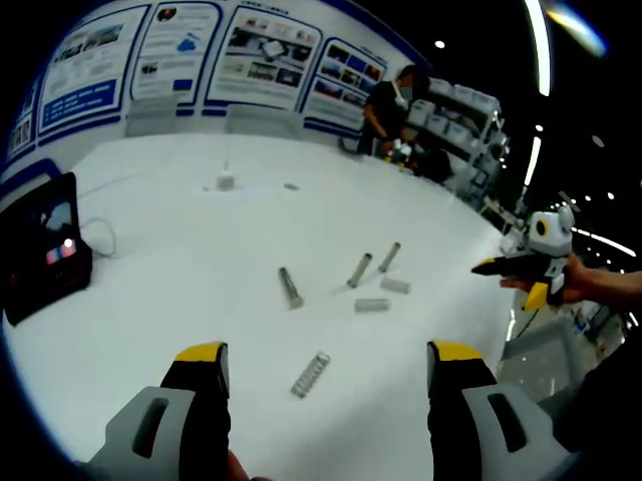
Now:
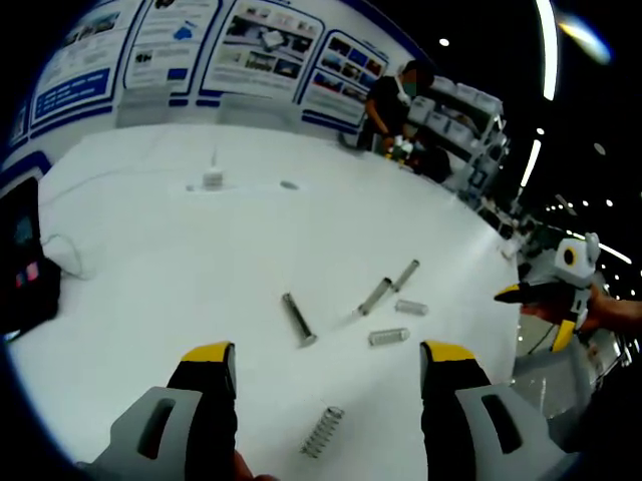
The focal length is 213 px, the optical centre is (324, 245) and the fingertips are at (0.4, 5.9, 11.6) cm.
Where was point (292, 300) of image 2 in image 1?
[289, 272]
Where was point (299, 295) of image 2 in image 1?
[295, 269]
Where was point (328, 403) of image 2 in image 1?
[316, 351]
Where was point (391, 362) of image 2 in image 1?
[376, 326]
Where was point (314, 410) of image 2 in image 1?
[303, 359]
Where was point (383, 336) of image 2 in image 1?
[367, 303]
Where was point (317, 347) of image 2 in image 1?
[306, 309]
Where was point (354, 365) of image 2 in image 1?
[341, 325]
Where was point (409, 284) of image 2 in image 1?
[395, 266]
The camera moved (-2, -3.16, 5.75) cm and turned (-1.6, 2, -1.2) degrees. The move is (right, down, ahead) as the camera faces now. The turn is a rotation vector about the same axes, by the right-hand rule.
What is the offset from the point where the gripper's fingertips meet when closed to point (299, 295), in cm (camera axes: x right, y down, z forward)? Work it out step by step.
Same point in image 1: (295, 269)
Lens distortion: small
Corrected for the turn = (295, 269) rotated by (1.6, -2, 1.2) degrees = (287, 262)
Parallax in y = 262 - 295 = -33 px
Pixels from centre = 262 - 245 = 17 px
Depth = (focal length * move down - pixels from centre * move ahead) / parallax = (213 * (-3.16) - 17 * 5.75) / (-33) = (-673.08 - 97.75) / (-33) = -770.83 / (-33) = 23.4 cm
Right of the camera = (x - centre x) * depth / focal length = (299 - 324) * 23.4 / 213 = -2.7 cm
Down from the camera = (y - centre y) * depth / focal length = (295 - 245) * 23.4 / 213 = 5.5 cm
Offset = (right, down, depth) - fingertips = (-2.7, 5.5, 23.4) - (0.4, 5.9, 11.6) = (-3.1, -0.4, 11.8) cm
Between the fingers? no
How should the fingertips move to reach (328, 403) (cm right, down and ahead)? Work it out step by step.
Same point in image 1: (316, 351)
Lens distortion: too large to triangulate
Depth ~ 14.9 cm
Right of the camera ~ 0.4 cm
Down from the camera ~ 13.9 cm
Offset = (right, down, depth) - fingertips = (0.4, 13.9, 14.9) - (0.4, 5.9, 11.6) = (0.0, 8.0, 3.3) cm
Between the fingers? no
